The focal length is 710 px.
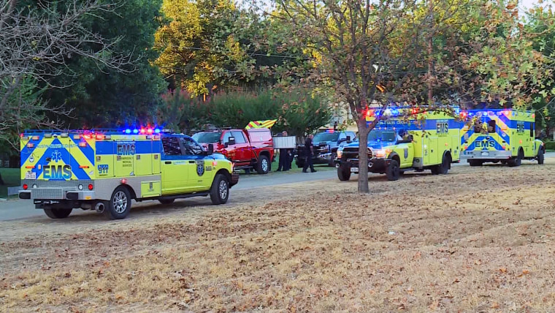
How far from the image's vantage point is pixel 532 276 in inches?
319

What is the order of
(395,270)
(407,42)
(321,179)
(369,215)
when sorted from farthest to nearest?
(321,179), (407,42), (369,215), (395,270)

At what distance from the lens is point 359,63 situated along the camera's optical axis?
19.7 metres

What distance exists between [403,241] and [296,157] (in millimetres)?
23412

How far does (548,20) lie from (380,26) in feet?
23.8

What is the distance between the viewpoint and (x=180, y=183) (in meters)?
17.2

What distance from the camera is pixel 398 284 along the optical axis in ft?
26.4

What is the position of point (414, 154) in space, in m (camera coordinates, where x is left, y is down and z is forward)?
(-5.15, -0.07, 26.55)

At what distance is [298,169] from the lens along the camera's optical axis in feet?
114

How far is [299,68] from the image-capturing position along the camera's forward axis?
1873 centimetres

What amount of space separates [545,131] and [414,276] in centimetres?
7330

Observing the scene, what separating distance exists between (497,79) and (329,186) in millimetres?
11253

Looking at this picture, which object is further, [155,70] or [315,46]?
[155,70]

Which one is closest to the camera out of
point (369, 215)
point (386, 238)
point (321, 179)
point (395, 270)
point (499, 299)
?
point (499, 299)

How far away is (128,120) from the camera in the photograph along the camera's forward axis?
94.2ft

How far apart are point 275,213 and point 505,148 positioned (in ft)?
64.5

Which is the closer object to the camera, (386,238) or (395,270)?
(395,270)

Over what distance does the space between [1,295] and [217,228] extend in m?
5.67

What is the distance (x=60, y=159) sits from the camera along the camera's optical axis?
583 inches

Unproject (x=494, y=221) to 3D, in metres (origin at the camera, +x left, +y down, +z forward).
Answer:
(-4.00, 1.19, 13.05)

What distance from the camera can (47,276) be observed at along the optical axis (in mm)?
9125

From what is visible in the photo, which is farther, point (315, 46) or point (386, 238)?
point (315, 46)

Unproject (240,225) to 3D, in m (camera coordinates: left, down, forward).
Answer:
(0.72, 1.34, 13.76)
